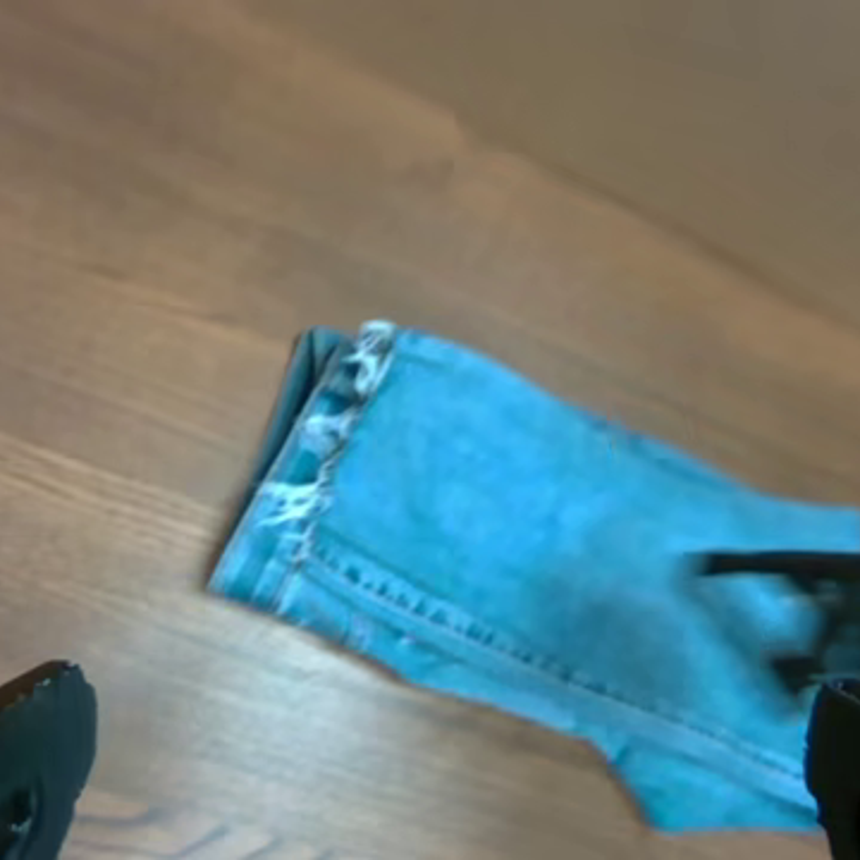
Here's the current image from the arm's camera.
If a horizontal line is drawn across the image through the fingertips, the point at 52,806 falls below it.
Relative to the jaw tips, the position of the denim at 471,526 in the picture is higher.
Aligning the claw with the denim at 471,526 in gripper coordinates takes 1 cm right and 19 cm down.
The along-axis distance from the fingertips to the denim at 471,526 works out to 33 cm.
